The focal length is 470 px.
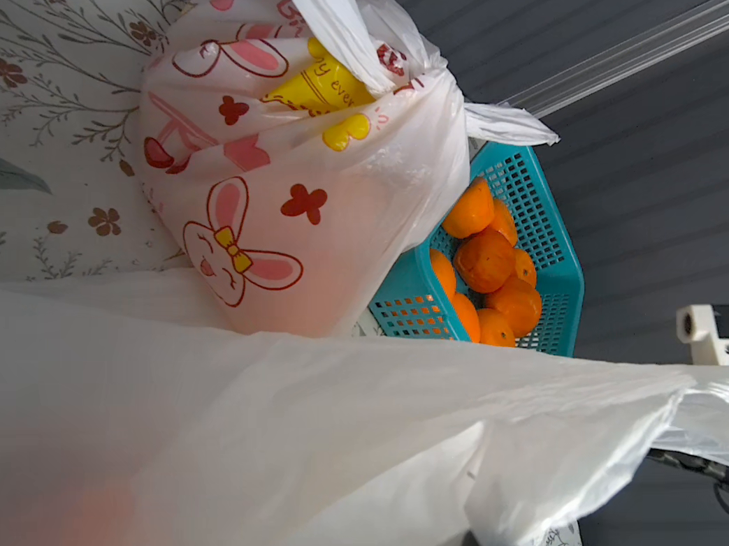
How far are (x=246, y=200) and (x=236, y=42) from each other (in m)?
0.091

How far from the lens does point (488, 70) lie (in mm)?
708

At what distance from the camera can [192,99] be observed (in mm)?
308

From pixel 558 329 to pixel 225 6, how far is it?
476mm

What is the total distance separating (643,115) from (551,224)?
23.9 centimetres

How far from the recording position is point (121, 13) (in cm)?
36.1

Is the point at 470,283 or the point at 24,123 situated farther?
the point at 470,283

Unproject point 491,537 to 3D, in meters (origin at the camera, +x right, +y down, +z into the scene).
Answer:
(0.023, 0.046, 0.082)

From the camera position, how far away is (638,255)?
2.156 feet

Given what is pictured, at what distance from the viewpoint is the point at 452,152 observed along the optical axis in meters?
0.316

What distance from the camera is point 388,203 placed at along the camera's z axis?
11.85 inches

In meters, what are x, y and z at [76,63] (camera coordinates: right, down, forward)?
(-0.161, -0.115, 0.332)

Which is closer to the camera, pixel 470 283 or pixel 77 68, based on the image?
pixel 77 68

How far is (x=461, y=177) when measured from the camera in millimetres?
339

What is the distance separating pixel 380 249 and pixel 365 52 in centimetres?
10.9

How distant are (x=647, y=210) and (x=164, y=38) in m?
0.635

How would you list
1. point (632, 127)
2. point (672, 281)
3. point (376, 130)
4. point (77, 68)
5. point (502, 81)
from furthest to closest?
point (502, 81)
point (632, 127)
point (672, 281)
point (77, 68)
point (376, 130)

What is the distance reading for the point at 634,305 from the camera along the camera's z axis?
656 mm

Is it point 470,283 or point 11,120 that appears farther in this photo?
point 470,283

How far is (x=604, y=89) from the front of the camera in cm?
70.7

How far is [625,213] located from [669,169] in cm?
8.9

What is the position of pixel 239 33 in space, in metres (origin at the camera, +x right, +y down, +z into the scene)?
(-0.072, -0.140, 0.327)

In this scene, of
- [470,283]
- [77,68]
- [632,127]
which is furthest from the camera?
[632,127]
